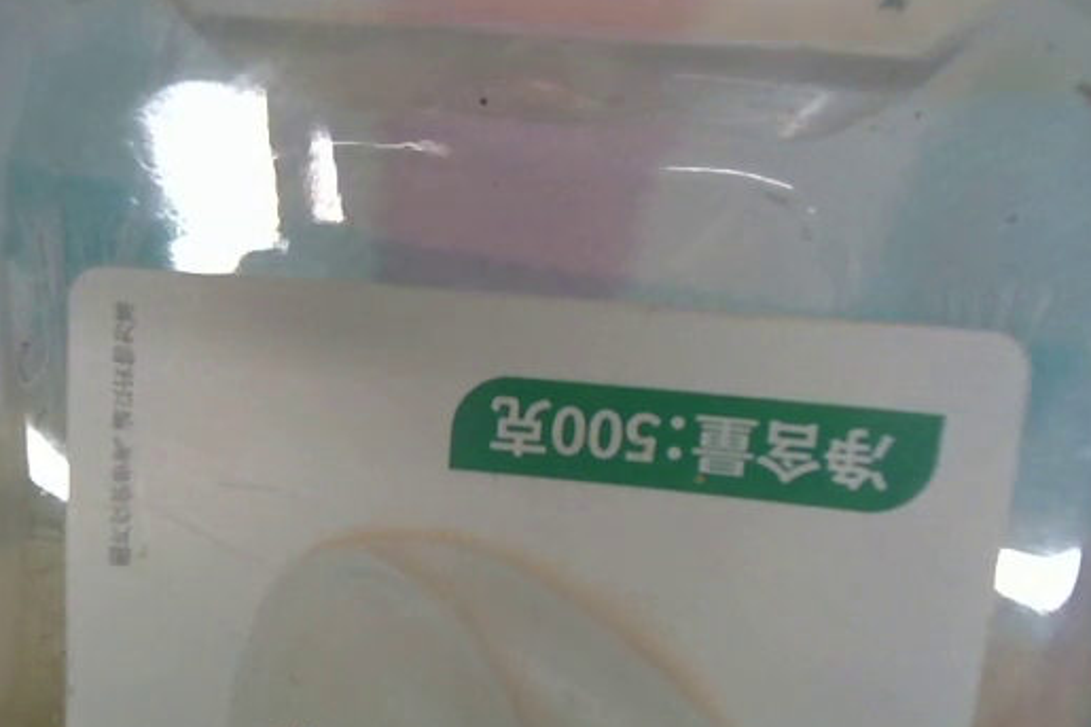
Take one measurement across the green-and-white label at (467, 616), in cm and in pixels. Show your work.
Real size ≈ 8.2 cm
Endpoints: (70, 613), (985, 622)
Size in pixels = √((985 - 70)² + (622 - 613)²) = 915 px
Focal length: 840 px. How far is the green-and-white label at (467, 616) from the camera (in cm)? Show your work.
Distance = focal length × real size / size in pixels = 840 × 8.2 / 915 = 7.5 cm
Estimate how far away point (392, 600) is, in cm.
7.6
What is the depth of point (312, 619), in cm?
7.6
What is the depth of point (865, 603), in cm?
7.2
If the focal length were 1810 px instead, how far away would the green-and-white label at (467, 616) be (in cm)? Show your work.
Distance = focal length × real size / size in pixels = 1810 × 8.2 / 915 = 16.2 cm
